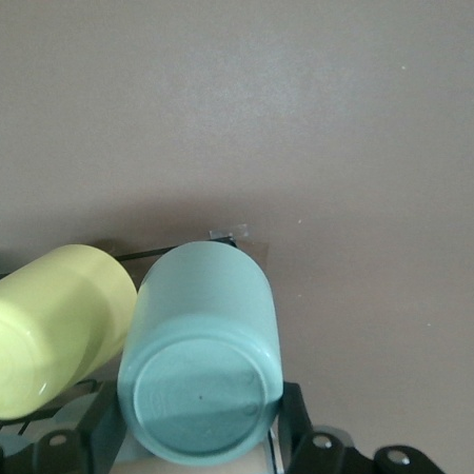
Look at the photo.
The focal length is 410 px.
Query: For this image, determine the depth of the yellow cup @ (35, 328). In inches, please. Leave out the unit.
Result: 6.4
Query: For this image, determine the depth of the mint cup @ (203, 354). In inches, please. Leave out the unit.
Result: 5.2
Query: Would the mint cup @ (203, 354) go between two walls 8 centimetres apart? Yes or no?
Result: Yes
